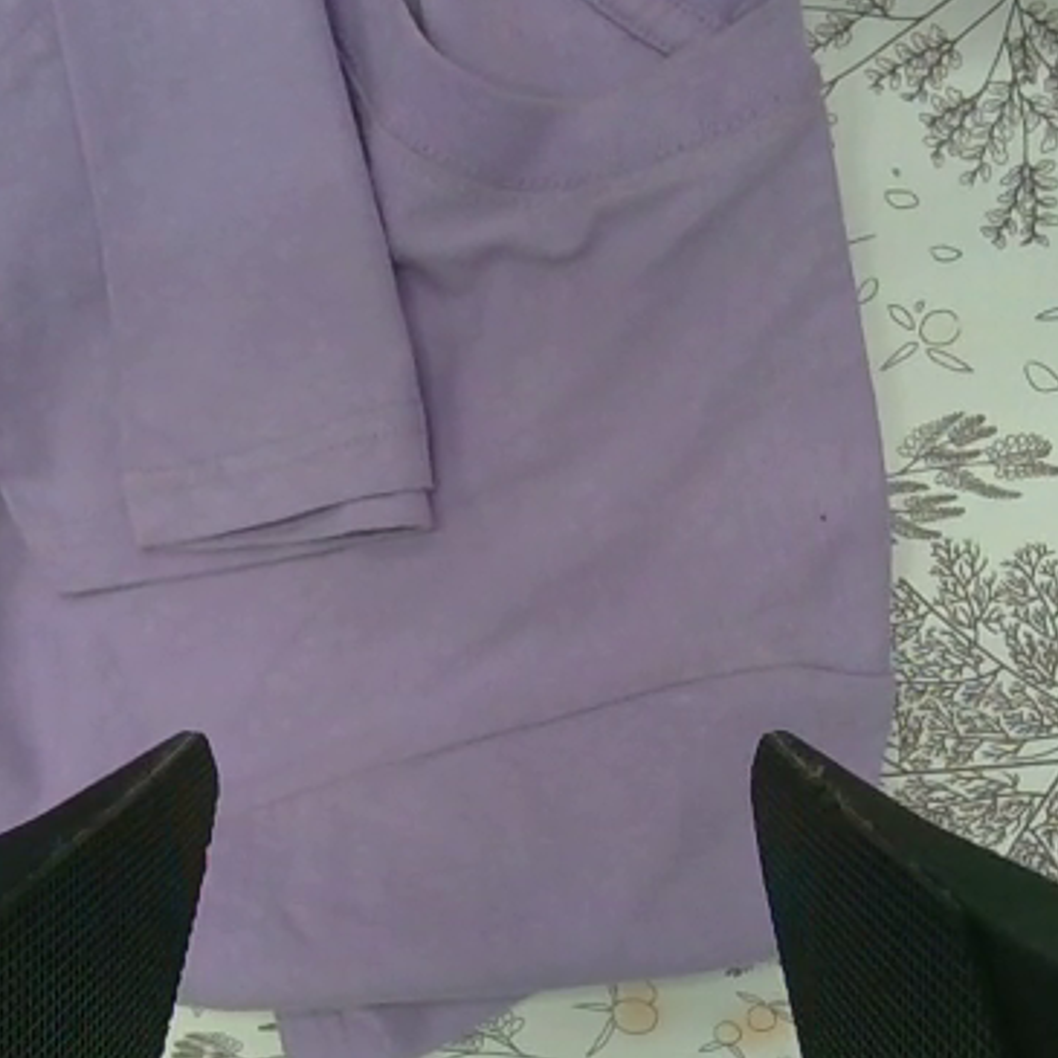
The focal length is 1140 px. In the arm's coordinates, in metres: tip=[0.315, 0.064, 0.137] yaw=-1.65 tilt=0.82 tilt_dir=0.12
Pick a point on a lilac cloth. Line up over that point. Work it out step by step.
Lilac cloth: pixel (62, 395)
Spot straight below the gripper: (595, 656)
Offset right in the picture ≈ -0.137 m
Offset up in the picture ≈ 0.064 m
Picture right, in the arm's axes = (cos(yaw), sin(yaw)) = (cos(-1.65), sin(-1.65)) = (-0.079, -0.997)
Picture up, in the arm's axes = (-sin(yaw), cos(yaw)) = (0.997, -0.079)
Move = offset right × picture right + offset up × picture up = -0.137 × (-0.079, -0.997) + 0.064 × (0.997, -0.079) = (0.075, 0.132) m
Target = tip + move = (0.315, 0.064) + (0.075, 0.132) = (0.390, 0.196) m
Length of the move = √(0.075² + 0.132²) = 0.152 m
Lined up to begin with (within 0.02 m)? 0.152 ≥ 0.02, so no
